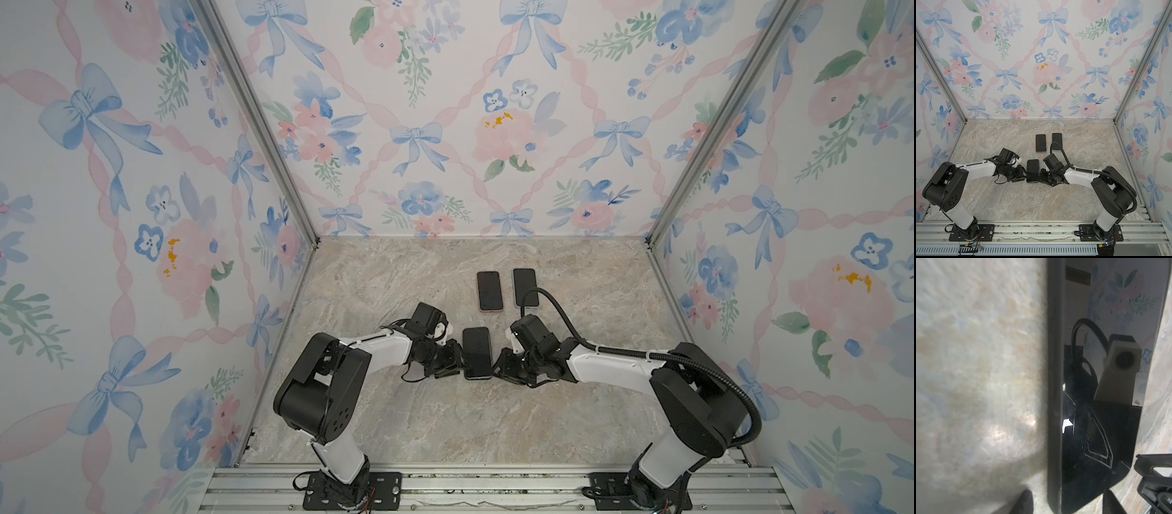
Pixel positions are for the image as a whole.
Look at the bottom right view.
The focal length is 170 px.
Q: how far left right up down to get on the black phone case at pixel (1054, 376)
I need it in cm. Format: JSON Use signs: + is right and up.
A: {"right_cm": -0.5, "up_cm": 6.1}
